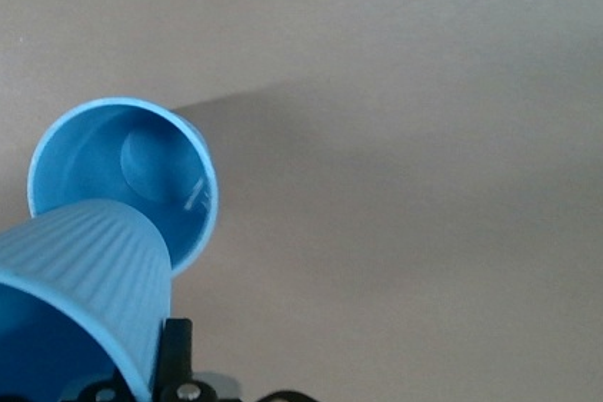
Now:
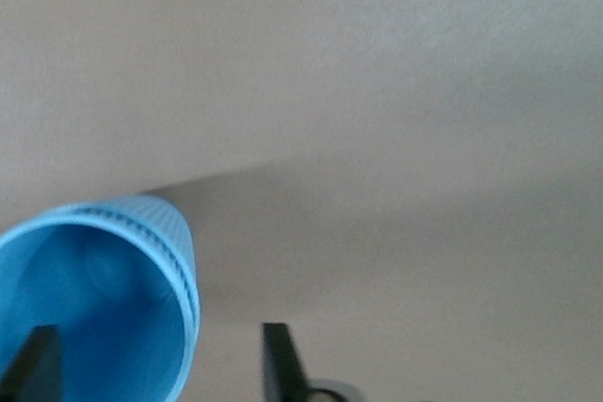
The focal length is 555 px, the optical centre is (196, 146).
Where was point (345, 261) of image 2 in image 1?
[351, 176]
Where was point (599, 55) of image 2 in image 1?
out of view
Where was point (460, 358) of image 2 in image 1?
[457, 267]
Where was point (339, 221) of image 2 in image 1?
[346, 138]
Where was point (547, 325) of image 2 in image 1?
[540, 237]
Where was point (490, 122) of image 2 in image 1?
[491, 45]
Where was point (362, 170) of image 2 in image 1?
[368, 91]
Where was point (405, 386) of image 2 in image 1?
[405, 294]
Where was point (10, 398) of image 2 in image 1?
on the gripper
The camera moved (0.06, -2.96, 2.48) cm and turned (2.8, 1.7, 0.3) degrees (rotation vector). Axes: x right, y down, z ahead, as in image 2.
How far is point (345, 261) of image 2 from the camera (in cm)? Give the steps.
Match in image 1: (351, 176)
Lens distortion: small
Without the rotation = (351, 176) rotated by (-2.8, -1.7, -0.3) degrees = (334, 202)
Disparity in y = 202 - 261 = -59 px
Pixels from centre = 202 - 146 = 56 px
Depth = (focal length * move down - pixels from centre * move ahead) / disparity = (555 * (-2.96) - 56 * 2.48) / (-59) = (-1642.8 - 138.88) / (-59) = -1781.68 / (-59) = 30.2 cm
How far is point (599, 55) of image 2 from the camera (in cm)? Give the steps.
Match in image 1: out of view, so can't triangulate
Depth by eye ≈ 27.9 cm
